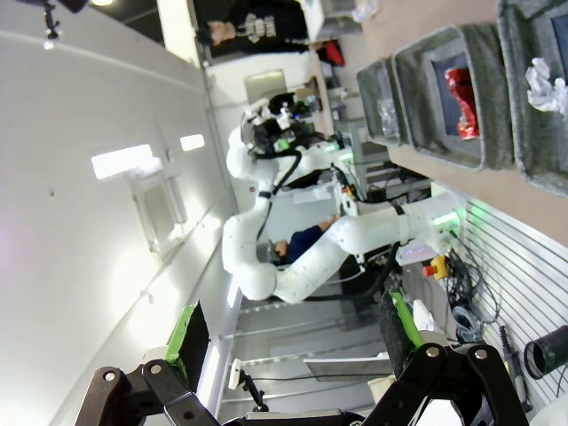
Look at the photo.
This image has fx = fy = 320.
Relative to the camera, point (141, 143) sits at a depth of 3.27 meters.
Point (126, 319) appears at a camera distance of 2.24 meters.
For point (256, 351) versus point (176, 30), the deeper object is point (176, 30).
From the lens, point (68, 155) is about 2.02 meters away.
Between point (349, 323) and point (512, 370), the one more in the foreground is point (512, 370).
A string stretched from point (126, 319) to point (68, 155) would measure 1.32 meters.
